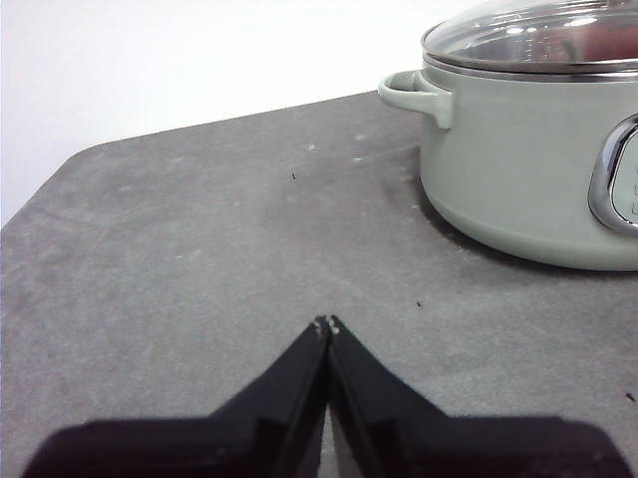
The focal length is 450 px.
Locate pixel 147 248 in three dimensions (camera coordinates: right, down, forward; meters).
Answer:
(-0.176, 0.009, 0.445)

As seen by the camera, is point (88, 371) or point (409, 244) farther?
point (409, 244)

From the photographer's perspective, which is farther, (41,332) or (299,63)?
(299,63)

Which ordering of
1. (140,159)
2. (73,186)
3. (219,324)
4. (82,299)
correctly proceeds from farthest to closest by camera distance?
(140,159), (73,186), (82,299), (219,324)

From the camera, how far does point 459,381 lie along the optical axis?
258 mm

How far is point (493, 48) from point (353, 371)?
395 mm

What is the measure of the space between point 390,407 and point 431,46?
1.055ft

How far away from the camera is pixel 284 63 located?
738 millimetres

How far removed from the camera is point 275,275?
1.223 feet

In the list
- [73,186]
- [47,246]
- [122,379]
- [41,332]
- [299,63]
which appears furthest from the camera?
[299,63]

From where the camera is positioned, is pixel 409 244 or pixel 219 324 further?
pixel 409 244

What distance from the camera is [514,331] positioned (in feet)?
0.924

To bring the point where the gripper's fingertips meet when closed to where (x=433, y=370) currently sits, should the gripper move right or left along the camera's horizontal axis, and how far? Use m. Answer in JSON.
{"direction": "right", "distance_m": 0.063}

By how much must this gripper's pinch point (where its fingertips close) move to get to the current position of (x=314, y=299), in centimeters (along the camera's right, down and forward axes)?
(-0.9, 1.8, 20.8)

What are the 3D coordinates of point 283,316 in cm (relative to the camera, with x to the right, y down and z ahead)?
(-3.1, 5.6, 32.9)

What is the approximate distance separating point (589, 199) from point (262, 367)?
223mm

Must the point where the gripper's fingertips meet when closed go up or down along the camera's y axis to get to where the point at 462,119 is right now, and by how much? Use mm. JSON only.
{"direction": "up", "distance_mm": 107}

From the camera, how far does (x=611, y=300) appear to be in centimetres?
28.7

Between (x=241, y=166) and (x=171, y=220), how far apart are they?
0.133 m

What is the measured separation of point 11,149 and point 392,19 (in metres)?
0.649

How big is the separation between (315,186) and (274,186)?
5.0 cm

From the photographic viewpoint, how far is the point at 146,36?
2.247ft

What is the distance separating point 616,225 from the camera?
0.877 feet

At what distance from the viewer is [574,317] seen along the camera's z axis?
0.282 meters

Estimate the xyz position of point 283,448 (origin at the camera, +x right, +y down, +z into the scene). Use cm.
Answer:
(-0.7, 3.3, 7.2)

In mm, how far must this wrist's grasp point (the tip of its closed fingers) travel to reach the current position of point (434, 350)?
167

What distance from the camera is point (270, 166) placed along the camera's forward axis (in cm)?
56.7
